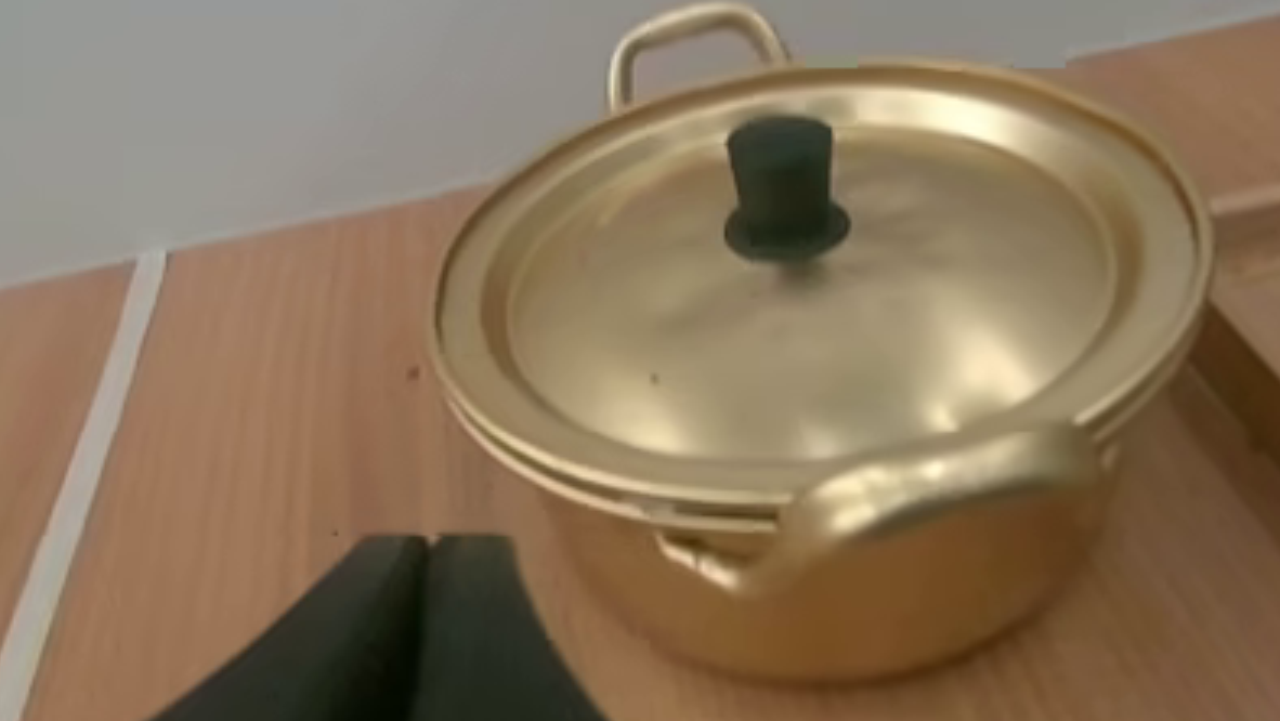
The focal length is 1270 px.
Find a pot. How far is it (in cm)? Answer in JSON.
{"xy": [901, 586], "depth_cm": 23.6}
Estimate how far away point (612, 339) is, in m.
0.266
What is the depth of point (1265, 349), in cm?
29.7
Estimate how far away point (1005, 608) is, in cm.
25.8
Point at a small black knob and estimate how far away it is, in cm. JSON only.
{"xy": [784, 186], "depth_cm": 26.4}
